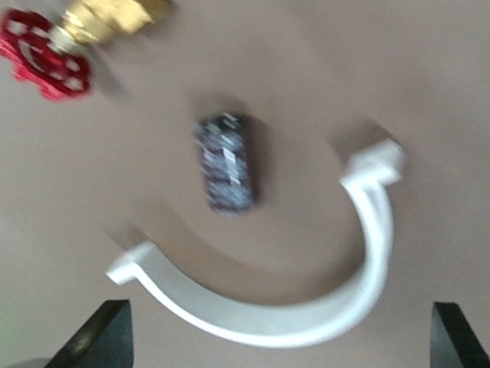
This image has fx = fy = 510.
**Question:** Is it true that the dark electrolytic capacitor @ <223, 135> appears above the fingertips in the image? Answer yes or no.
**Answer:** yes

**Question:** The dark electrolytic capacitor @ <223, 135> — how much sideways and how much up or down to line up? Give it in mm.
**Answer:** 34 left, 56 up

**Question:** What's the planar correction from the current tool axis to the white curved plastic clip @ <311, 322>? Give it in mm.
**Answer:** 9 right, 60 down

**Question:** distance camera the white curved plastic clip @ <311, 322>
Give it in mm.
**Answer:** 302

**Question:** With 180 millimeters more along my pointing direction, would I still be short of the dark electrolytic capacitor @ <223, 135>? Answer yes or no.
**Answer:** no

